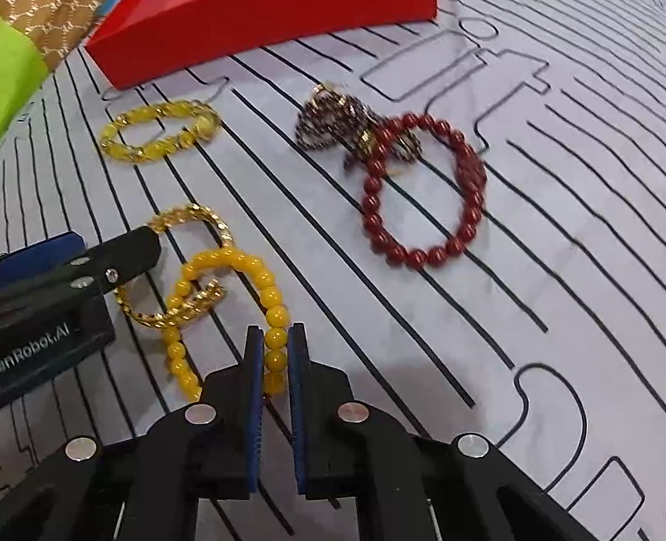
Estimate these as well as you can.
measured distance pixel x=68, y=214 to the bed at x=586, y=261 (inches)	10.7
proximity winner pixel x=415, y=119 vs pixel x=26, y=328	pixel x=26, y=328
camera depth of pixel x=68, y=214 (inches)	7.6
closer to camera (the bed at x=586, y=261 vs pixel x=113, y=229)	bed at x=586, y=261
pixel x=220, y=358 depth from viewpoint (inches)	5.6
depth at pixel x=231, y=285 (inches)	6.1
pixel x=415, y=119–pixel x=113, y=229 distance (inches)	6.3
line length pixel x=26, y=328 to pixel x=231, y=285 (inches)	3.5
